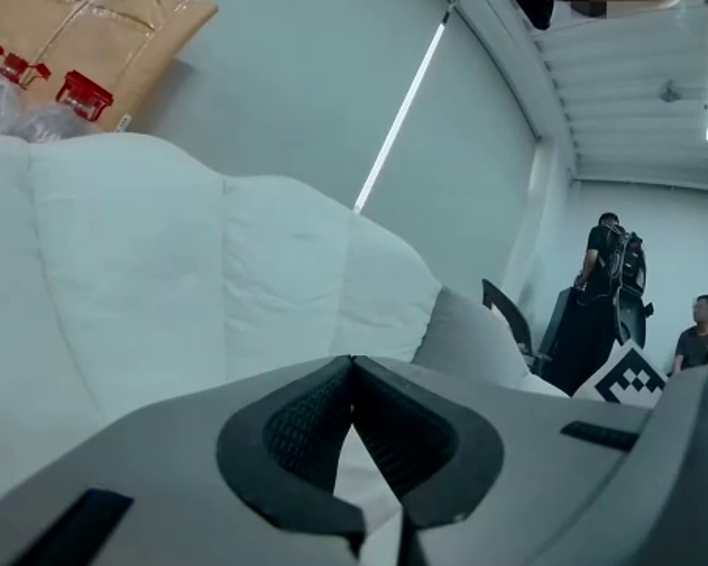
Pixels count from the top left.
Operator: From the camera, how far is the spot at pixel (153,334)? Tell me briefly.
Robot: It's 0.18 meters away.
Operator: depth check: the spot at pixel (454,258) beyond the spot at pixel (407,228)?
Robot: Yes
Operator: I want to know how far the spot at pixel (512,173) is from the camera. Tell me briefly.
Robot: About 1.88 meters from the camera.
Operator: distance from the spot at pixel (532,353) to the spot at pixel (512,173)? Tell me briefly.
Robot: I'd say 1.78 meters.
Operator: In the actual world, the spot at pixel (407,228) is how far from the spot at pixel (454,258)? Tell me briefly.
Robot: Close to 0.55 meters.
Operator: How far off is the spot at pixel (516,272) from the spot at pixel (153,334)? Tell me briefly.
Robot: That's roughly 2.68 meters.
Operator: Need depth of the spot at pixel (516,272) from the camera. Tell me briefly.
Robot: 2.13 meters or so.
